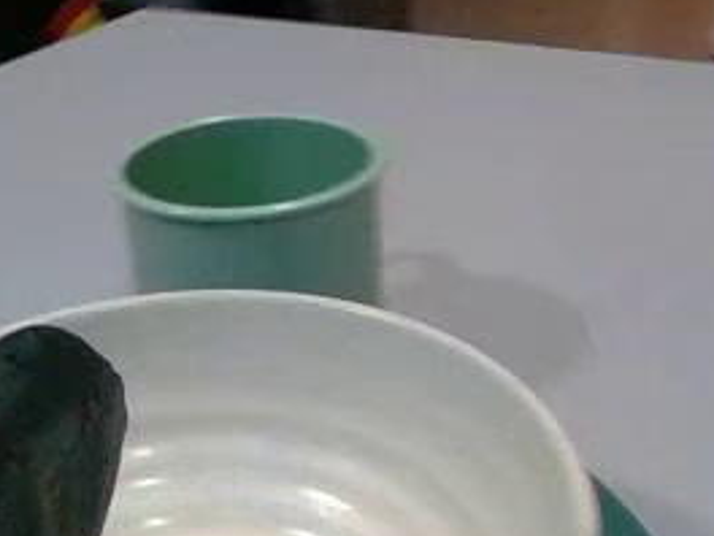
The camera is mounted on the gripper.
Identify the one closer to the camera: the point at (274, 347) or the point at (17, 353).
point at (17, 353)
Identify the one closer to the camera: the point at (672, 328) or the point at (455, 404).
point at (455, 404)
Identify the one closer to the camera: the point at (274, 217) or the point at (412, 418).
point at (412, 418)
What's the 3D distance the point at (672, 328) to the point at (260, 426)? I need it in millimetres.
179
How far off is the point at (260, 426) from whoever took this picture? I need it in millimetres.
268
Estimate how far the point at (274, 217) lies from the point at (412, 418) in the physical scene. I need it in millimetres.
79
